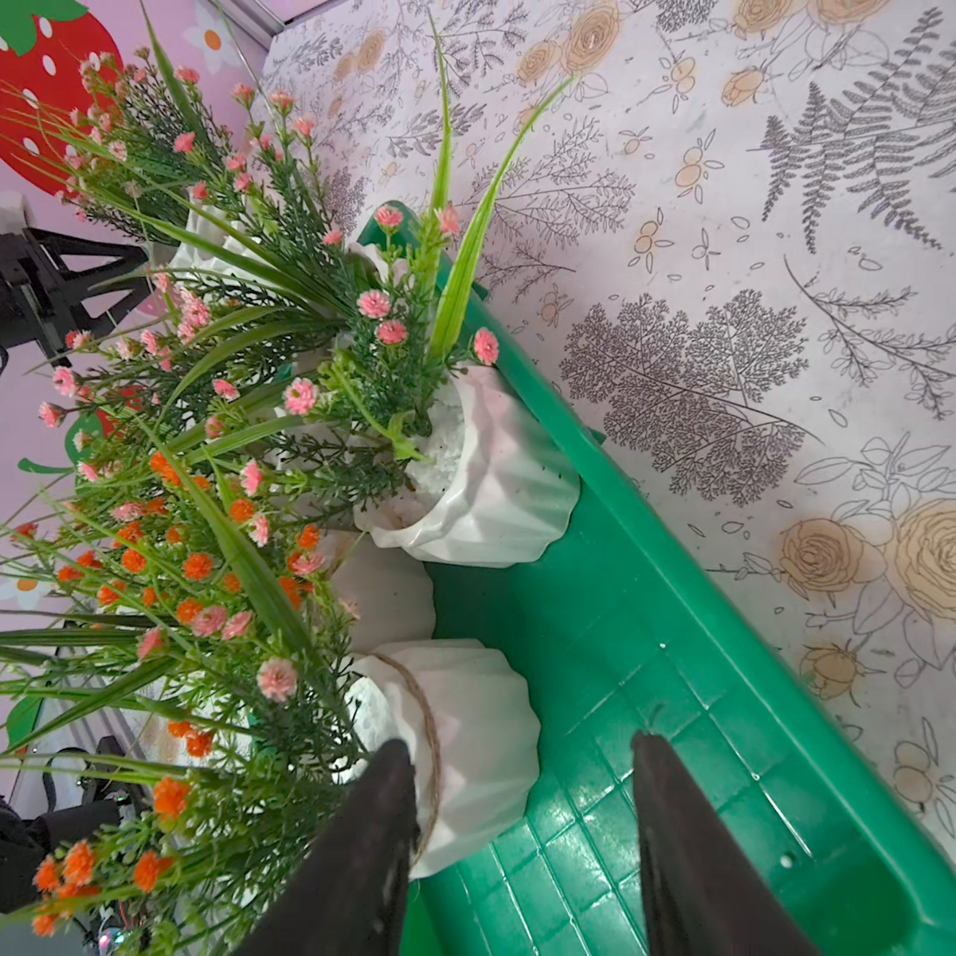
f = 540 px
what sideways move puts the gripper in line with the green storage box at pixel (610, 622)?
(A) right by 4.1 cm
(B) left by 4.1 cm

A

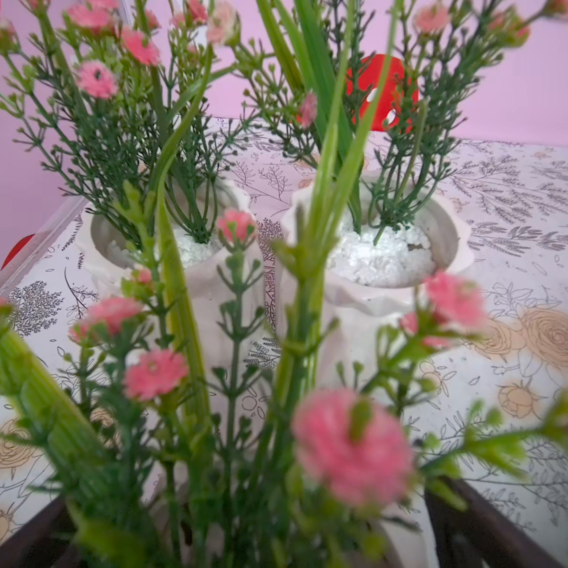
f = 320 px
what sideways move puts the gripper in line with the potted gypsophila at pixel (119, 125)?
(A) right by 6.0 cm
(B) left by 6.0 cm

B

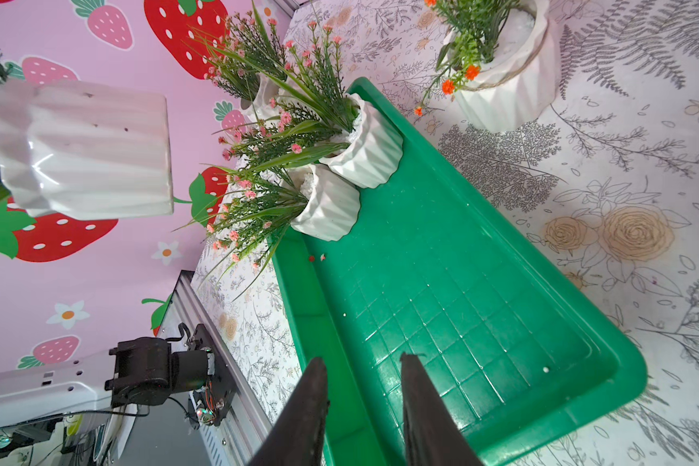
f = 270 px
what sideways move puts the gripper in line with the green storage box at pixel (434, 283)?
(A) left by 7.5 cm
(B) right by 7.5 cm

B

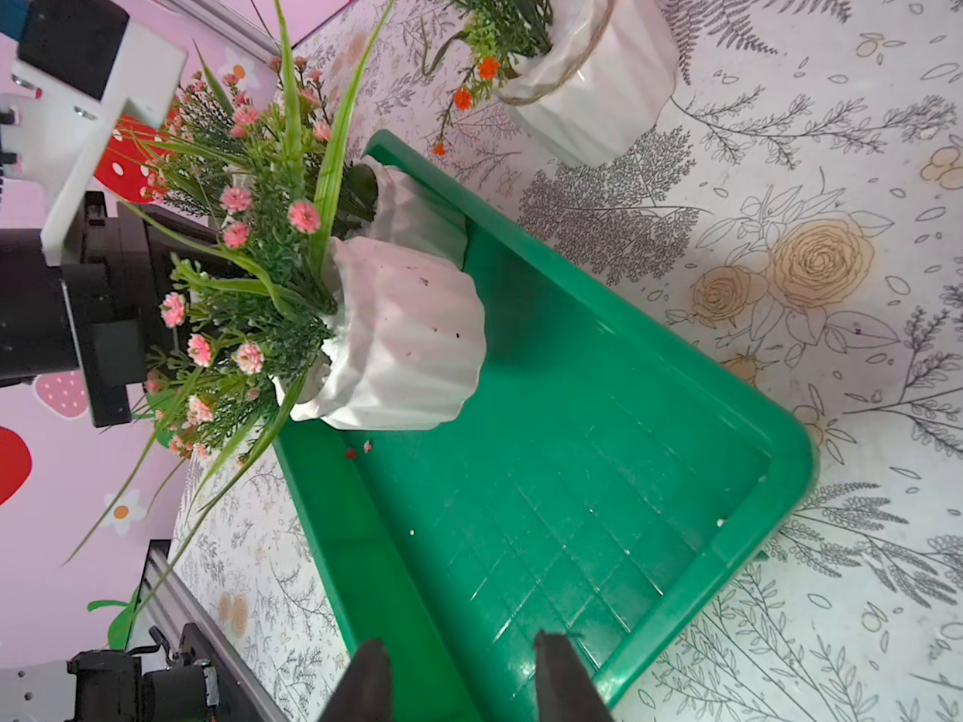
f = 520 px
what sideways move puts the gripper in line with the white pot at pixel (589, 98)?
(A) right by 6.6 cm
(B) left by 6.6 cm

A

